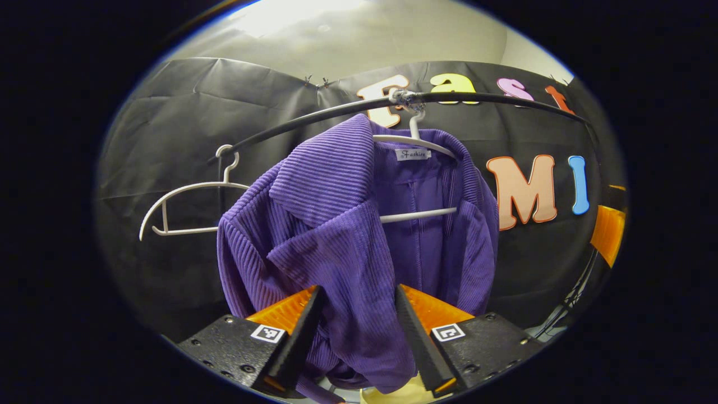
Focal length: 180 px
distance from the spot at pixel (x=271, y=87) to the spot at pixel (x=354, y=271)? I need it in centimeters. 98.2 cm
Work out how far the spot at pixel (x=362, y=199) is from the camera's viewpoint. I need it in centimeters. 12.9 cm
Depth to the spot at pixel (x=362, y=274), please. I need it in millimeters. 121 mm
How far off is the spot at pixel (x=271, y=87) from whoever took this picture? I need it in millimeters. 636 mm
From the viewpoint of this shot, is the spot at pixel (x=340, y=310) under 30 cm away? Yes
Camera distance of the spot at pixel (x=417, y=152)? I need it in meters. 0.200 m
